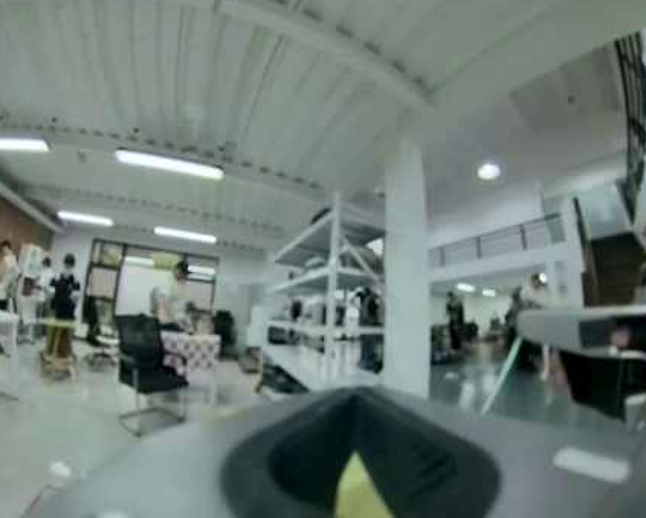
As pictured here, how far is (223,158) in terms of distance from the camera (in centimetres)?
263.1

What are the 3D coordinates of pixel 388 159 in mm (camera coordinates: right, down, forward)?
(555, -873, 1874)

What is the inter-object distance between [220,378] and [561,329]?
4043 mm

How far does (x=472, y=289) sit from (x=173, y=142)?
7988mm

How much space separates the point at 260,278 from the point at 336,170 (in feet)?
11.846

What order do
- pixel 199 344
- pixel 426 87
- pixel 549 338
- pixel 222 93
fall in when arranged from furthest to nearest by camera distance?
pixel 199 344 → pixel 222 93 → pixel 426 87 → pixel 549 338

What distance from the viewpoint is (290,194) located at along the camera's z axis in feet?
9.951

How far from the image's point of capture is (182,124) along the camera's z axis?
2.064 m

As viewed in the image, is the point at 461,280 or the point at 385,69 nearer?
the point at 385,69

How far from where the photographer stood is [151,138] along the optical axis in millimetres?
2205

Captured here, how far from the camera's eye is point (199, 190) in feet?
11.050

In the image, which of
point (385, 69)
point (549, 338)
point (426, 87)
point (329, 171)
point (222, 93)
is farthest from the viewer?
point (329, 171)

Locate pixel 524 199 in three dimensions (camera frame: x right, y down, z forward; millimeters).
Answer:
(5885, -1883, 5258)

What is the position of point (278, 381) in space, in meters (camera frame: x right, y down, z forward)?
(-0.512, 1.342, 2.346)

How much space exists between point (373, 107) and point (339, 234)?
4.105 feet

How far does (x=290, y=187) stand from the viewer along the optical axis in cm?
297.8

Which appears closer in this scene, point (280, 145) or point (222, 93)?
point (222, 93)

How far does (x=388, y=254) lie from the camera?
166.7cm

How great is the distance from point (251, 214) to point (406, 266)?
3385 millimetres

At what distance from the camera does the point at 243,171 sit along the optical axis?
2.728 meters

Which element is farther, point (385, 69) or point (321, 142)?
point (321, 142)

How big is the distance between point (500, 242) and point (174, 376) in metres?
8.020

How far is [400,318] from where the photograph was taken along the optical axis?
1437mm
